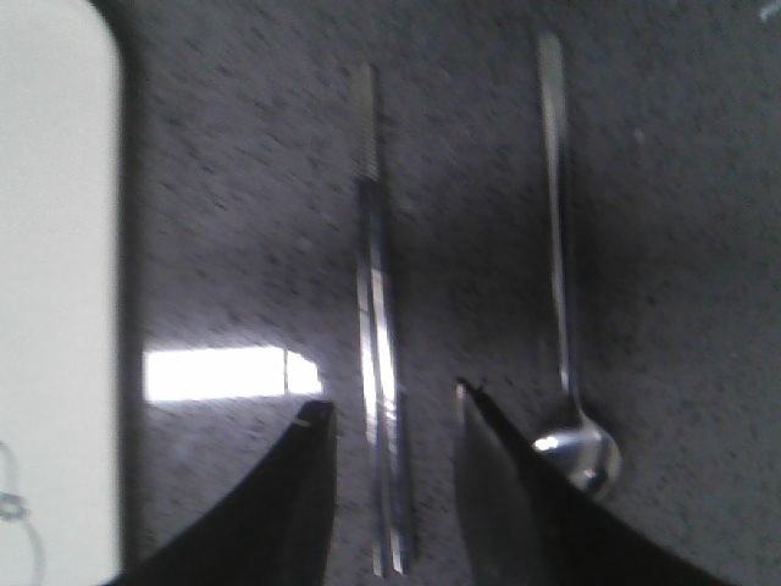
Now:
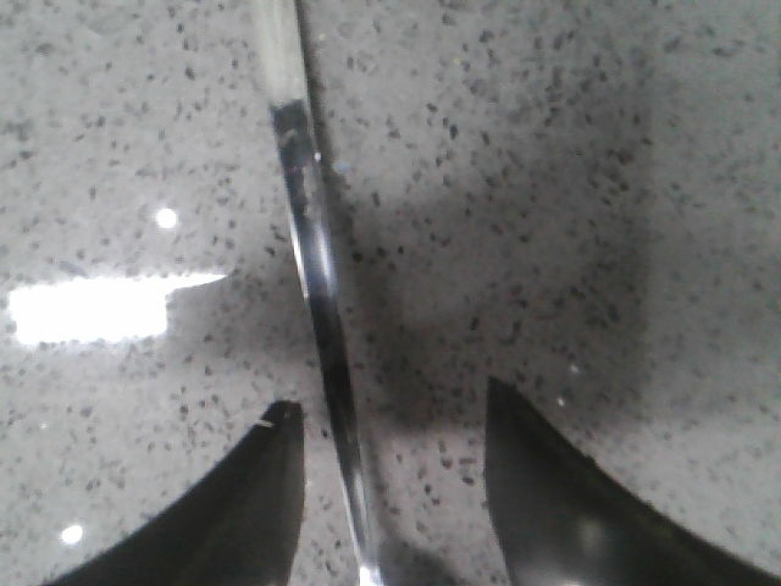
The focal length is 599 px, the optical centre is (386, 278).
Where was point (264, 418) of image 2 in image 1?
on the gripper
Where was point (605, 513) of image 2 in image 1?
on the gripper
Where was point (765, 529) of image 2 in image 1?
out of view
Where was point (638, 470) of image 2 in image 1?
[751, 356]
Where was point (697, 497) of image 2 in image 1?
out of view
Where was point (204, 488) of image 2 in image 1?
on the gripper
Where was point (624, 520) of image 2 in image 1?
on the gripper
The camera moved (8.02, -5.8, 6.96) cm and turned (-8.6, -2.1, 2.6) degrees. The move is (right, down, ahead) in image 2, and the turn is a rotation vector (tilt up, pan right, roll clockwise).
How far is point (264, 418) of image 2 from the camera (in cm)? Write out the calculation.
Match in image 1: it moves with the camera, so can't triangulate
Depth by eye ≈ 10.4 cm
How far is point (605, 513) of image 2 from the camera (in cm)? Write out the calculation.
Match in image 1: it moves with the camera, so can't triangulate
Depth by eye ≈ 7.4 cm
